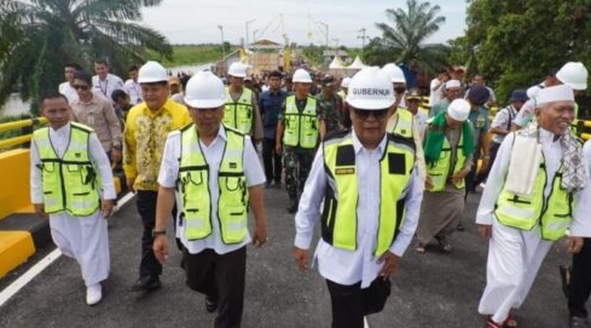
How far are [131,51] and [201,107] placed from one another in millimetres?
15500

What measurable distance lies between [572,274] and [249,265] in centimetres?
288

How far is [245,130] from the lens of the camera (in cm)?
639

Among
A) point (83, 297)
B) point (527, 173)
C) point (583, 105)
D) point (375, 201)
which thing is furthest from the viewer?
point (583, 105)

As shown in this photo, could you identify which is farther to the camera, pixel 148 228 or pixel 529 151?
pixel 148 228

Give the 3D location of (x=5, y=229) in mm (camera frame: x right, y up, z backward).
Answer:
(-3058, -692, -4604)

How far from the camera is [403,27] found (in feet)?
105

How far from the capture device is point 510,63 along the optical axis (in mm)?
14737

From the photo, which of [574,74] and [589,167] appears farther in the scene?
[574,74]

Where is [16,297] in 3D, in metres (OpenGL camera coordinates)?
(-2.39, -1.14, -3.72)

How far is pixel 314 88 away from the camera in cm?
1103

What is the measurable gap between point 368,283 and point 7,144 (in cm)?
486

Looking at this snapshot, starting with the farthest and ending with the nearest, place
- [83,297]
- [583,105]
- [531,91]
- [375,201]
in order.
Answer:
[583,105] → [531,91] → [83,297] → [375,201]

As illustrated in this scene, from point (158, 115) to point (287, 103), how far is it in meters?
2.70

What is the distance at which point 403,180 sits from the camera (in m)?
2.29

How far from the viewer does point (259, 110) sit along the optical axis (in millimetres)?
6995

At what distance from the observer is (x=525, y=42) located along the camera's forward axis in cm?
1411

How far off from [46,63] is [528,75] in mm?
16336

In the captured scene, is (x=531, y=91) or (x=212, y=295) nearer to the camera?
(x=212, y=295)

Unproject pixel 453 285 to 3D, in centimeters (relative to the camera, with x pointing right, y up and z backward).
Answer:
(150, -115, -397)

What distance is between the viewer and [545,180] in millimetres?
2883

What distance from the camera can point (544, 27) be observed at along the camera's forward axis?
1389 centimetres

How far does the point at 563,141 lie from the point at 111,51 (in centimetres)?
1594
